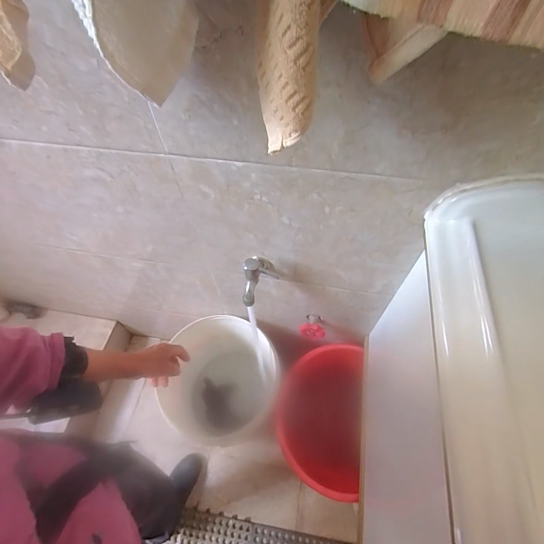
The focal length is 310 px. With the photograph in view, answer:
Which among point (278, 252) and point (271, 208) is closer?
point (271, 208)

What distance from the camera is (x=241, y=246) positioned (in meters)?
0.578

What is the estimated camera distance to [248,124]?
1.197 feet

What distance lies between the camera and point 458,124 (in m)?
0.321

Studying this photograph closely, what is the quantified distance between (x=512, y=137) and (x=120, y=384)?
1.250 meters

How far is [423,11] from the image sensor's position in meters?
0.100

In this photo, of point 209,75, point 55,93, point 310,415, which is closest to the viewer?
point 209,75

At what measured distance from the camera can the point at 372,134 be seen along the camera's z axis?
1.149 ft

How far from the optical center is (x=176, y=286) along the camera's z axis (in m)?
0.777

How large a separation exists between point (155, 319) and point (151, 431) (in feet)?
1.179

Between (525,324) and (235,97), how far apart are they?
43.8cm

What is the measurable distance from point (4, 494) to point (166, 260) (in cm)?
50.6

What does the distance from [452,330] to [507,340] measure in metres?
0.061

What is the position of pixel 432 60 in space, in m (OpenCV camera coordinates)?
(0.142, -0.188, 0.276)

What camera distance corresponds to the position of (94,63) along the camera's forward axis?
1.094 ft

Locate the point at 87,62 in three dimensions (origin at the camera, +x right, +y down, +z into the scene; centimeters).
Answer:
(-20.0, -22.6, 33.6)

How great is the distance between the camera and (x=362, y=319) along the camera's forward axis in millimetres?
744

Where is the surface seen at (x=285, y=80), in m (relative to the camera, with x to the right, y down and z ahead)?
(0.009, -0.129, 0.211)

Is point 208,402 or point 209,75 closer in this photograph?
point 209,75

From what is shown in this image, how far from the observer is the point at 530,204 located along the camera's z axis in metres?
0.356

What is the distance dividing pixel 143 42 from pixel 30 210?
0.555 meters

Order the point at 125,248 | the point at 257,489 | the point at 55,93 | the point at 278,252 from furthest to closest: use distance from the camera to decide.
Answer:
1. the point at 257,489
2. the point at 125,248
3. the point at 278,252
4. the point at 55,93

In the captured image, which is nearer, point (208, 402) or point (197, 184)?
point (197, 184)
